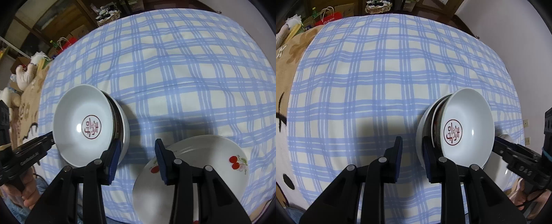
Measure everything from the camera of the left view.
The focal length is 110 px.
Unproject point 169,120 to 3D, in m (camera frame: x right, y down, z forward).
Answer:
(0.048, 0.010, 0.152)

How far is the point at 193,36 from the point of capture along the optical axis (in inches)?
6.66

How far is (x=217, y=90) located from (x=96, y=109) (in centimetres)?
19.6

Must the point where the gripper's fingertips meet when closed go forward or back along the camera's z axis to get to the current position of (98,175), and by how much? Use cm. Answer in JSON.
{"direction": "back", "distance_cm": 6.4}

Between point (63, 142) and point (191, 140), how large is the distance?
19.1cm

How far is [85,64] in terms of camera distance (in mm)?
239

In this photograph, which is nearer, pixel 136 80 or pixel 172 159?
pixel 172 159

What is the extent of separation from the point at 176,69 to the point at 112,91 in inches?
4.80

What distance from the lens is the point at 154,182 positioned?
5.19 inches

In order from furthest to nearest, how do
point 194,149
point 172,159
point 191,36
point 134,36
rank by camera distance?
point 134,36 → point 191,36 → point 194,149 → point 172,159

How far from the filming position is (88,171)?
0.06 meters

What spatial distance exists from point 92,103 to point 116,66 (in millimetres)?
96

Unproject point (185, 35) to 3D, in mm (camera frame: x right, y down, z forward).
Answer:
(110, -182, 177)

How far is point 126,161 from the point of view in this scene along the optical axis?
16.5 centimetres

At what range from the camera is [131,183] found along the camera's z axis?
154 millimetres

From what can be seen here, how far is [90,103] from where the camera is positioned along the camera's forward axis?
15.5 cm

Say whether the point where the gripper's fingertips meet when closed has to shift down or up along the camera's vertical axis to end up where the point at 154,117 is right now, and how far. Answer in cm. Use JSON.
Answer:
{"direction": "up", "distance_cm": 3.2}

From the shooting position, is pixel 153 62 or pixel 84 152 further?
pixel 153 62

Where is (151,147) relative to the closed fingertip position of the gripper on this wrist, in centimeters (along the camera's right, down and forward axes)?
(2.0, 1.4, 2.9)

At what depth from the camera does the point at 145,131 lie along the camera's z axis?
0.16 metres

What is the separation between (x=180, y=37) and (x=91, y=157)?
29.6 centimetres

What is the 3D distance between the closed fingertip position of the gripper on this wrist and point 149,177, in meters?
0.06

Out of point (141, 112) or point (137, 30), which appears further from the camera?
point (137, 30)

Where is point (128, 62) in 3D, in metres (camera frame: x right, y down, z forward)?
(-0.017, -0.102, 0.191)

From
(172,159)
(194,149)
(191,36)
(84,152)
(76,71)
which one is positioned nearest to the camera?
(172,159)

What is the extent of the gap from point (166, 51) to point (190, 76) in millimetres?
73

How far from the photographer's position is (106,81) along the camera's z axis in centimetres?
19.9
